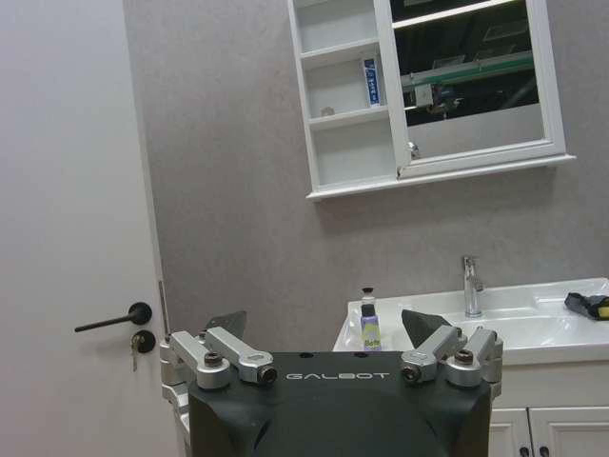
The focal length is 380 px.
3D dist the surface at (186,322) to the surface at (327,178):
0.78 metres.
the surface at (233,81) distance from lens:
1.38 metres.
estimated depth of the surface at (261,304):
1.40 metres.
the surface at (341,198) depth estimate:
1.27 metres.
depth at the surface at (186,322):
1.46 metres.
